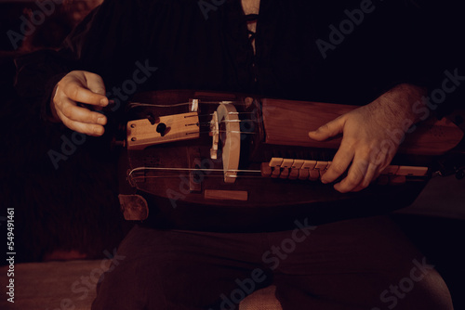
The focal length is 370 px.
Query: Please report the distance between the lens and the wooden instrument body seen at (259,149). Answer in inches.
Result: 22.5 inches.
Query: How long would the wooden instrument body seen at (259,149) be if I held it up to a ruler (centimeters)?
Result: It comes to about 51.0 centimeters.
